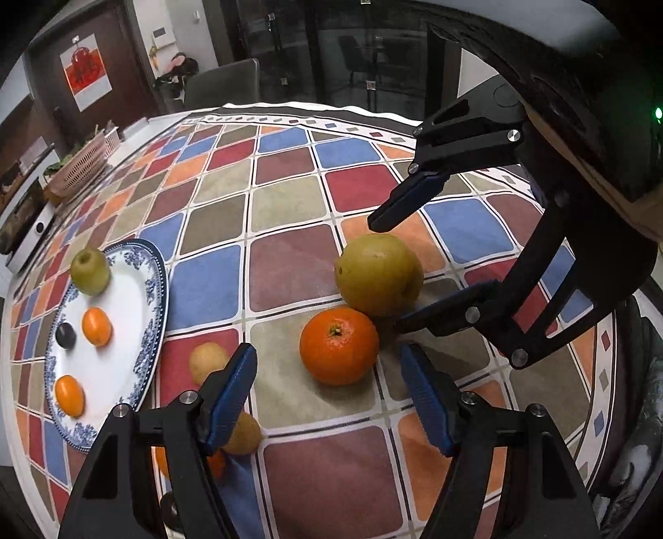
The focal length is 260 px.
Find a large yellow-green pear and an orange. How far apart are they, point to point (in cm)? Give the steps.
Large yellow-green pear: pixel (375, 273), depth ≈ 12.3 cm
Orange: pixel (339, 345), depth ≈ 11.4 cm
Offset across the image ≈ 3.8 cm
Depth offset = 12.3 - 11.4 = 0.9 cm
Straight-line distance = √(offset across the image² + depth offset²) = √(3.8² + 0.9²) = 3.9 cm
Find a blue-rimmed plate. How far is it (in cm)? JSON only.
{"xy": [155, 290], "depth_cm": 16.9}
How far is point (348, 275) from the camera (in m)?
0.129
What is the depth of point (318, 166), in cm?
25.5
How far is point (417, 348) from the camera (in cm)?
10.7
